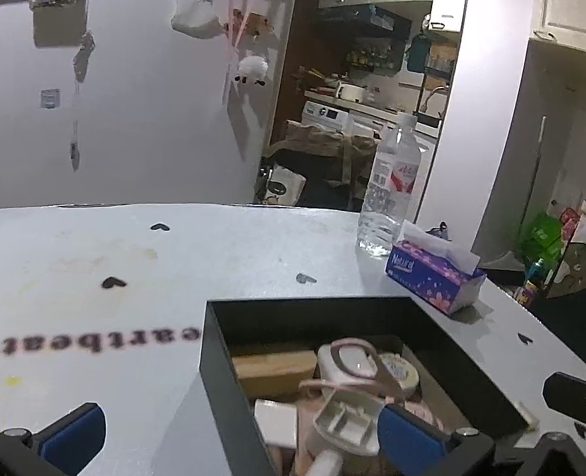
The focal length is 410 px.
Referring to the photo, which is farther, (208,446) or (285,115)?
(285,115)

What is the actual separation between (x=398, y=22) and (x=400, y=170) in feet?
8.844

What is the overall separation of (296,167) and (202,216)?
68.7cm

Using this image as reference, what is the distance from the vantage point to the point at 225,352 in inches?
9.76

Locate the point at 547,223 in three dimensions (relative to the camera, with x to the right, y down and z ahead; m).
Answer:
(1.256, -0.124, 1.765)

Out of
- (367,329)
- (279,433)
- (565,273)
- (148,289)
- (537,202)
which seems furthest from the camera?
(537,202)

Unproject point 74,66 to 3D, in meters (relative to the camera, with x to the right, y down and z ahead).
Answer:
(-0.576, -0.507, 0.967)

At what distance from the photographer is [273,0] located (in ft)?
3.622

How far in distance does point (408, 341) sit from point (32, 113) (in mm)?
1119

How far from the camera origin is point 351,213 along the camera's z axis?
81.3 centimetres

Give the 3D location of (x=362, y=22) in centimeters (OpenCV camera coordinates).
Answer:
(54.9, -161.9, 276.9)

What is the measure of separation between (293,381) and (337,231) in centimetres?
41.8

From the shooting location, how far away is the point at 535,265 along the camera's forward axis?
1.591 m

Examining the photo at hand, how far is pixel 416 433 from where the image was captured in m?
0.108

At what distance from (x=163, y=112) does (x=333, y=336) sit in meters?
0.984

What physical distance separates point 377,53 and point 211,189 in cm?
245.1

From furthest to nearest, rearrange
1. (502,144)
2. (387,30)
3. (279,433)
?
(387,30)
(502,144)
(279,433)

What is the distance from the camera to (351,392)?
0.929 ft

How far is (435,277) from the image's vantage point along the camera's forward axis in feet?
1.685

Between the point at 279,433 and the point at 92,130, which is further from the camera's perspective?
the point at 92,130

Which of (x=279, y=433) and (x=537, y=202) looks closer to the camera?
(x=279, y=433)

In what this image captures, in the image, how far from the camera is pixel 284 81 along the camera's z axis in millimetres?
3274

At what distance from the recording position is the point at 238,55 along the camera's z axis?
1.131 metres
